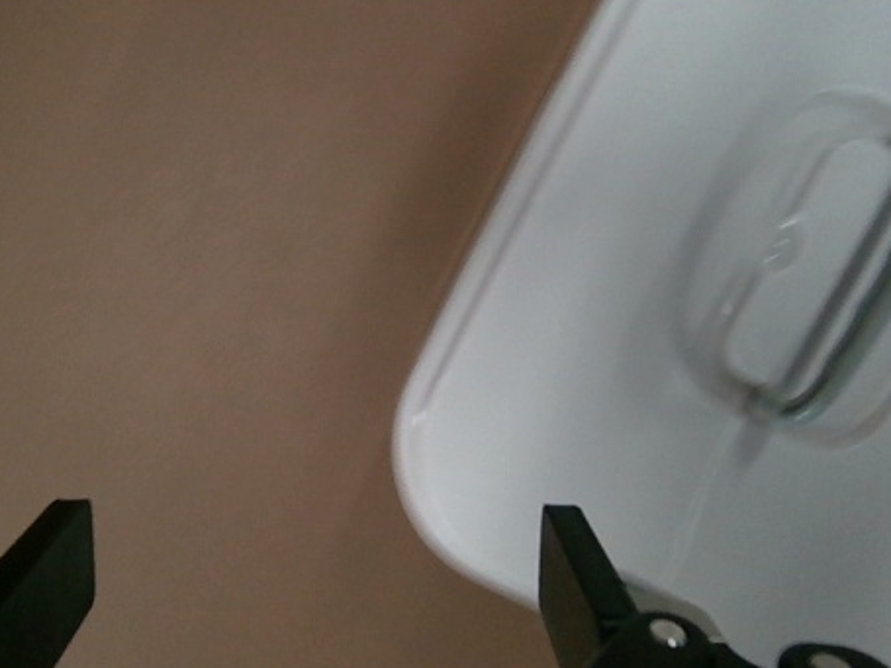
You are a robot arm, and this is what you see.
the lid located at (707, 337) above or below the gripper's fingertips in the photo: above
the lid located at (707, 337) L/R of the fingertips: right
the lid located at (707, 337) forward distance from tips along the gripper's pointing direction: 11.8 cm
